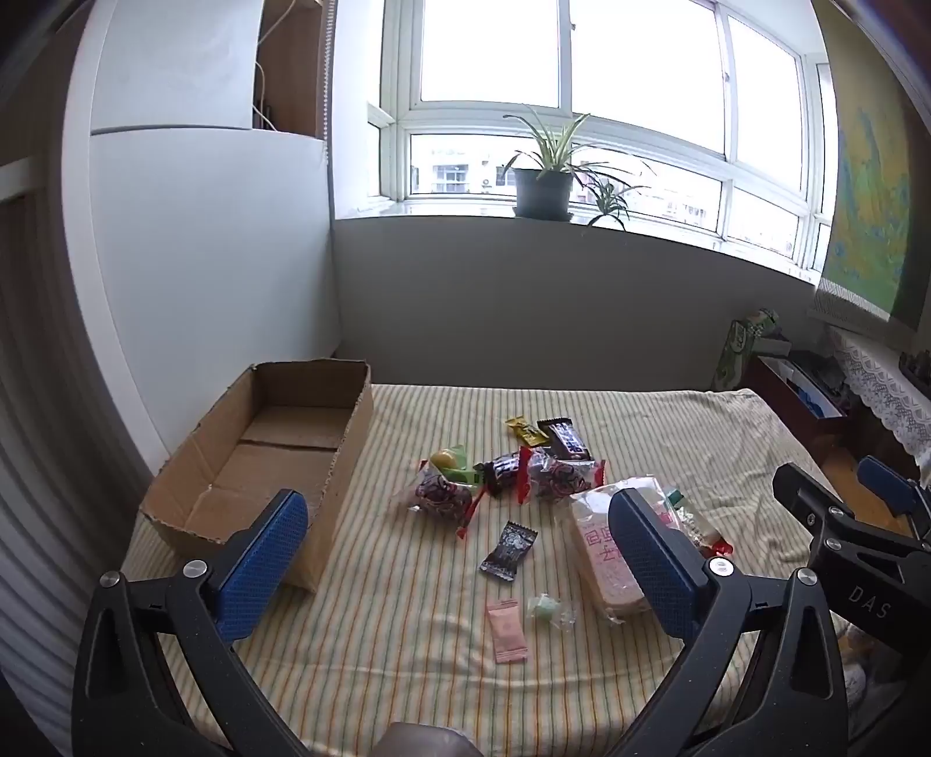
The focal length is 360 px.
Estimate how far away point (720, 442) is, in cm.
37.1
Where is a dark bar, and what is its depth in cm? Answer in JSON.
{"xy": [565, 438], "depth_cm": 36.2}
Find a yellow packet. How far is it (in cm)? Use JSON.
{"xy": [522, 430], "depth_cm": 39.1}
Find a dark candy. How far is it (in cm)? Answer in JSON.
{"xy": [508, 550], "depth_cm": 25.7}
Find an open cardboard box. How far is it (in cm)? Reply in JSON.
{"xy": [344, 460], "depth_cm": 29.3}
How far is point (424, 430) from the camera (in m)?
0.40
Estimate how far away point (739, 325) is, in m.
0.78
